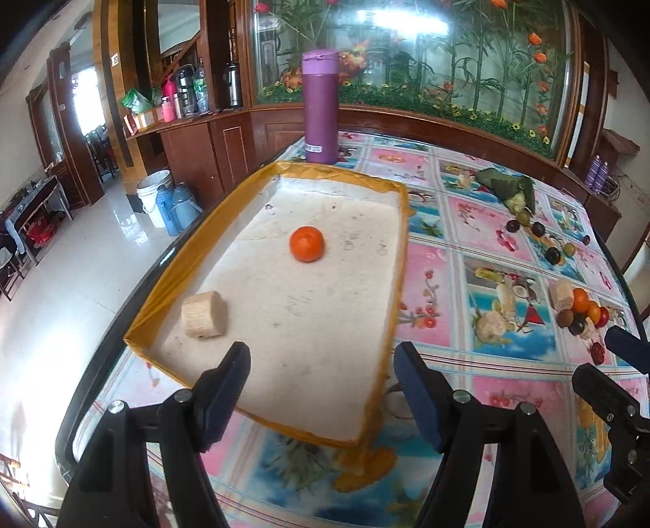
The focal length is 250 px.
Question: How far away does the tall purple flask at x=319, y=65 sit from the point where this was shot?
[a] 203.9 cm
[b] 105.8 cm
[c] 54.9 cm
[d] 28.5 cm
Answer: d

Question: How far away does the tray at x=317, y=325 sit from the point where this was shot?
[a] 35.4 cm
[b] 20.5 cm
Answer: b

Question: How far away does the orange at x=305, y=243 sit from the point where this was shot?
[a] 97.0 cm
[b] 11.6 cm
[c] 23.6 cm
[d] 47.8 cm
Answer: c

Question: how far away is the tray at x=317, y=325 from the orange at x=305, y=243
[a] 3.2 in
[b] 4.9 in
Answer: a

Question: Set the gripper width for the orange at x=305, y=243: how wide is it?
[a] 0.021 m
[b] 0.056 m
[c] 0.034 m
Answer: c

